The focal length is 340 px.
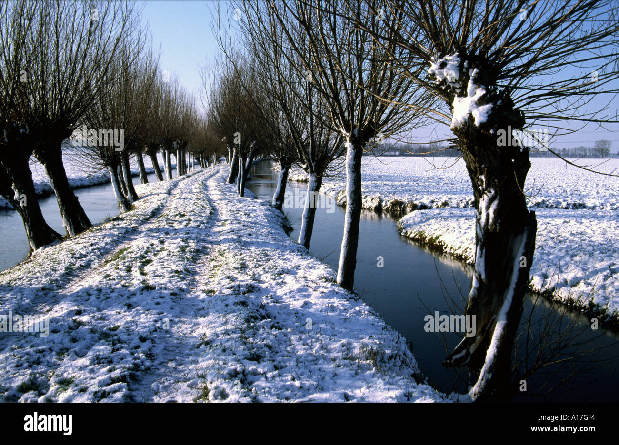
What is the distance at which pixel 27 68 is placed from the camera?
9117 mm

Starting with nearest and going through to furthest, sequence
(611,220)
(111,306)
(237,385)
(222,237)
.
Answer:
(237,385) → (111,306) → (222,237) → (611,220)

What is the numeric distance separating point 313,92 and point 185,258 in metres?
6.29

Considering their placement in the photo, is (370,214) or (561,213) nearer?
(561,213)

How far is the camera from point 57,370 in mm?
4598

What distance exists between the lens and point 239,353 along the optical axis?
5.18 m

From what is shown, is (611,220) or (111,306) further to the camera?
(611,220)

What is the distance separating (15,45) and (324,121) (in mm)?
8452

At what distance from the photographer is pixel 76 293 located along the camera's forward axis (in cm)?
708

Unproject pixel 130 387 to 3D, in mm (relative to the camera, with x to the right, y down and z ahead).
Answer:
(-2327, 2138, 4367)

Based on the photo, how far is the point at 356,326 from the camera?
649cm

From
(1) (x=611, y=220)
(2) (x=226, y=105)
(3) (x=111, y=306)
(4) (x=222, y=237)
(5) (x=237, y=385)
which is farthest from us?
(2) (x=226, y=105)

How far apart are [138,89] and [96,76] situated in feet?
19.4

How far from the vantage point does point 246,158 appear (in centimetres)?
2384

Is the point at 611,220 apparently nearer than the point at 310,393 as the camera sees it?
No

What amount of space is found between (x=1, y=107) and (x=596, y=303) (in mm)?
16686

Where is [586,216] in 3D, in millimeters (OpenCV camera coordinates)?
(13809, -309, 16781)

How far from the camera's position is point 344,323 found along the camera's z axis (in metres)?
6.57

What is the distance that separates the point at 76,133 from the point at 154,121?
7.43 meters

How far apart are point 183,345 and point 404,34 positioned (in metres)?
7.64

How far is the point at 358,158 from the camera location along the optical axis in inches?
305

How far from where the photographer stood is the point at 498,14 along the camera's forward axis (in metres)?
4.48

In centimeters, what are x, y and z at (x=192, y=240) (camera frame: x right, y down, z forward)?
(-401, 62, 1155)
